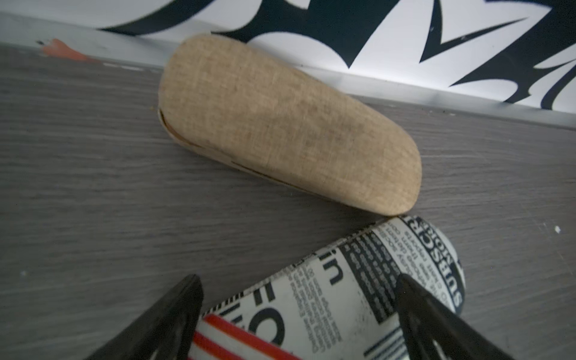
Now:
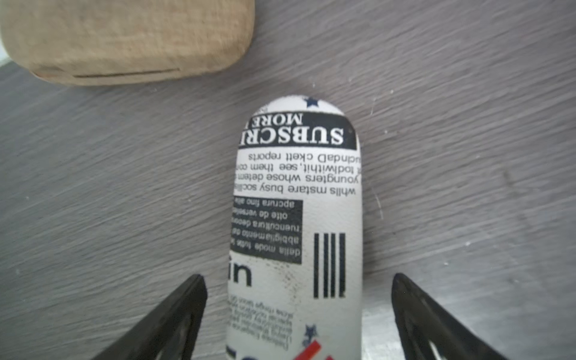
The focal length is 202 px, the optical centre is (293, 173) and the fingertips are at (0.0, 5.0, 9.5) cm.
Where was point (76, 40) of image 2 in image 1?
[290, 157]
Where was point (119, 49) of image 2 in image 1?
[329, 184]
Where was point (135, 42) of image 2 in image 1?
[347, 186]
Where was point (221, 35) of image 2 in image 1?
[406, 207]
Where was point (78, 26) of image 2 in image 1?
[300, 147]
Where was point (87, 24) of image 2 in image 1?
[311, 151]
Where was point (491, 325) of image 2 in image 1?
out of view
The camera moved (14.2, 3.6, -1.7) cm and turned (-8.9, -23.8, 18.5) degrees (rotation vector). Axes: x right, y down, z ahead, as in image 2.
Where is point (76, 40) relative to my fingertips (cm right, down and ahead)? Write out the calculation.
Match in image 1: (290, 157)
Lens distortion: small
Corrected for the turn = (290, 157) rotated by (8.9, 23.8, -18.5) degrees = (367, 110)
Parallax in x = 367 - 76 = 291 px
Pixels from centre = 367 - 293 = 74 px
Depth = (focal length * move right - pixels from centre * move ahead) / parallax = (202 * 14.2 - 74 * (-1.7)) / 291 = (2868.4 - (-125.8)) / 291 = 2994.2 / 291 = 10.3 cm
Right of the camera: about -11.1 cm
Down from the camera: about -6.3 cm
From the fingertips = (right, down, depth) - fingertips = (-11.1, -6.3, 10.3) - (0.0, 5.0, 9.5) = (-11.1, -11.3, 0.8) cm
Between the fingers? no
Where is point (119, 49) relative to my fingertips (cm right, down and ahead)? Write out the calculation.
Match in image 1: (329, 184)
Lens distortion: small
Corrected for the turn = (329, 184) rotated by (8.9, 23.8, -18.5) degrees = (425, 122)
Parallax in x = 425 - 119 = 306 px
Pixels from centre = 425 - 293 = 132 px
Depth = (focal length * move right - pixels from centre * move ahead) / parallax = (202 * 14.2 - 132 * (-1.7)) / 306 = (2868.4 - (-224.4)) / 306 = 3092.8 / 306 = 10.1 cm
Right of the camera: about -8.8 cm
Down from the camera: about -5.8 cm
From the fingertips = (right, down, depth) - fingertips = (-8.8, -5.8, 10.1) - (0.0, 5.0, 9.5) = (-8.8, -10.8, 0.6) cm
Between the fingers? no
